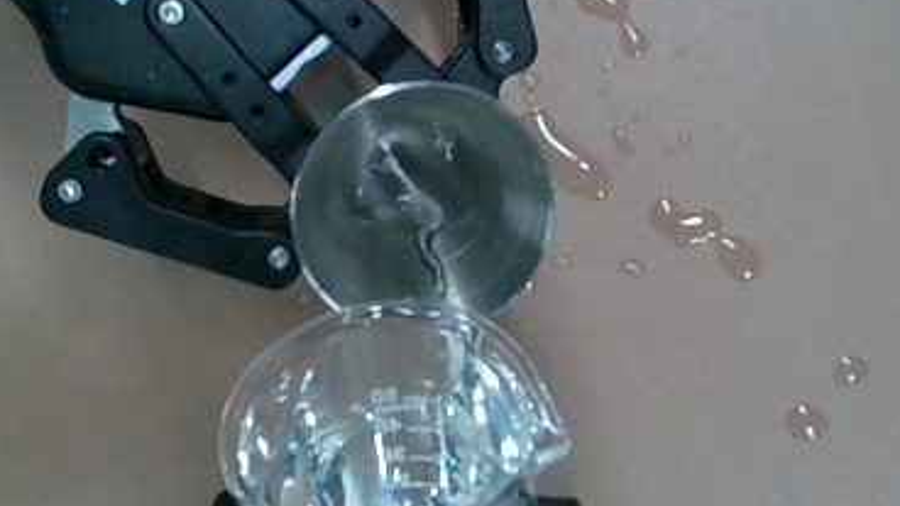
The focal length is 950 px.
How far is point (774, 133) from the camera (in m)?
0.29
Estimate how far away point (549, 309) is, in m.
0.30
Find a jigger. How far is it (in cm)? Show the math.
Pixel: (416, 196)
Opposite edges: (292, 190), (551, 203)
Size in pixels = √((551 - 292)² + (203 - 190)²) = 259 px
Actual size ≈ 4.4 cm
Depth = focal length × actual size / size in pixels = 950 × 4.4 / 259 = 16.1 cm
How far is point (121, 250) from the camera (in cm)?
31.0
